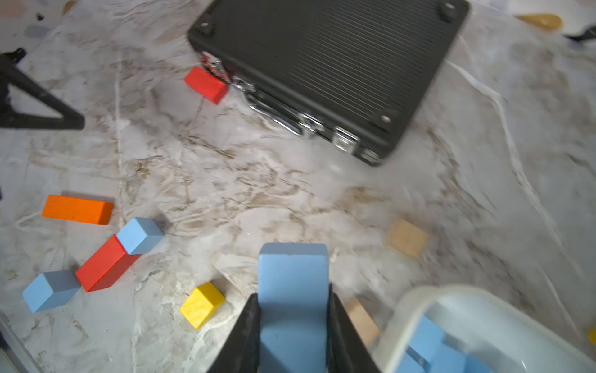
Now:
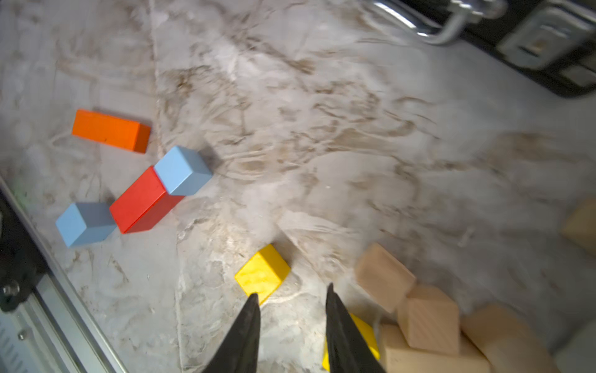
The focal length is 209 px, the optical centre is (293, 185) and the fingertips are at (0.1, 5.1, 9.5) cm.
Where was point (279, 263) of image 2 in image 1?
[216, 295]
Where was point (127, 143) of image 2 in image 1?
[92, 218]
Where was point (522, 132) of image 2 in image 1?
[357, 187]
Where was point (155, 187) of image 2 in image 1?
[117, 250]
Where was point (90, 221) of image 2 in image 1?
[56, 287]
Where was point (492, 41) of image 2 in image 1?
[330, 139]
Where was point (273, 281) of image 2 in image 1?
[208, 307]
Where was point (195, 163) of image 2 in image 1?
[150, 228]
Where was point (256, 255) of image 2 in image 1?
[195, 290]
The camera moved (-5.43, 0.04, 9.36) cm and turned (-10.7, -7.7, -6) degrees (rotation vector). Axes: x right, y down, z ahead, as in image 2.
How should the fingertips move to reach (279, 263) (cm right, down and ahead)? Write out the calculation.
In image 1: (216, 295)
Lens distortion: small
Without the rotation = (216, 295) rotated by (10.7, 7.7, 6) degrees = (243, 240)
Shift in x = 243 − 279 = -36 px
Pixels from centre = 243 − 293 = -50 px
Depth = (focal length × move right − pixels from centre × move ahead) ÷ shift = (209 × (-5.43) − (-50) × 9.36) ÷ (-36) = (-1134.87 − (-468)) ÷ (-36) = -666.87 ÷ (-36) = 18.5 cm
Right of the camera ≈ -1.2 cm
Down from the camera ≈ 6.4 cm
From the fingertips = (right, down, depth) − fingertips = (-1.2, 6.4, 18.5) − (0.1, 5.1, 9.5) = (-1.3, 1.3, 9.0) cm
Between the fingers? no
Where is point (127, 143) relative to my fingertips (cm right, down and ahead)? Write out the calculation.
In image 1: (92, 218)
Lens distortion: small, but non-square pixels can throw off triangulation
Estimated depth ≈ 21.4 cm
Right of the camera ≈ -17.1 cm
Down from the camera ≈ -4.0 cm
From the fingertips = (right, down, depth) − fingertips = (-17.1, -4.0, 21.4) − (0.1, 5.1, 9.5) = (-17.2, -9.1, 11.9) cm
Between the fingers? no
